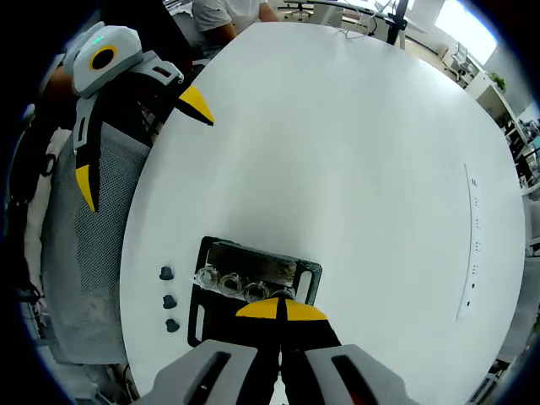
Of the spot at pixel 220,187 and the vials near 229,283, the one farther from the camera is the spot at pixel 220,187.
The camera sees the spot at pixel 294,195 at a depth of 202 millimetres.
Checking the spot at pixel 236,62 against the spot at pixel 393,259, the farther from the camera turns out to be the spot at pixel 236,62.
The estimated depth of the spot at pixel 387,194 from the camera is 195 millimetres.
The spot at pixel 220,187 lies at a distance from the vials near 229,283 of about 119 millimetres.
